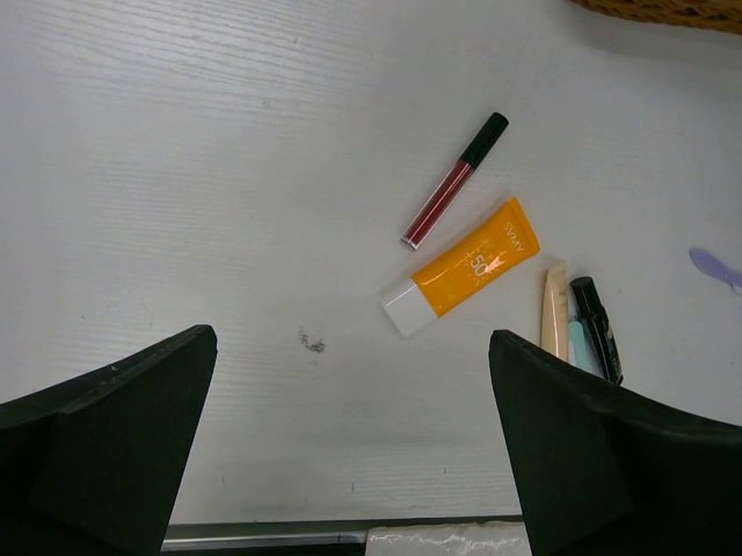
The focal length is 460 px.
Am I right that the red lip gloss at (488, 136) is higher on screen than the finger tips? Yes.
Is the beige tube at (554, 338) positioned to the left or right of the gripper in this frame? Right.
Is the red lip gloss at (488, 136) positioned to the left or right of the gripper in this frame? Right.
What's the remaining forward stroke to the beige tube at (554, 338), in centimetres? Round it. Approximately 10 centimetres.
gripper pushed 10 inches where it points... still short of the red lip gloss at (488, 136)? No.
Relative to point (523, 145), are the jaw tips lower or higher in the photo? Lower.
